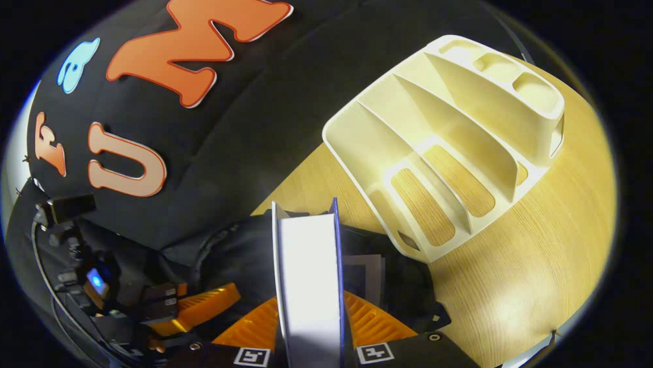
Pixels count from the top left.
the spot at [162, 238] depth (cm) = 67
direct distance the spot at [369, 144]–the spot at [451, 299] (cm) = 32
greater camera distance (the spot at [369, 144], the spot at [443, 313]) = spot at [369, 144]
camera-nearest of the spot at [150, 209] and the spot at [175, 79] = spot at [175, 79]
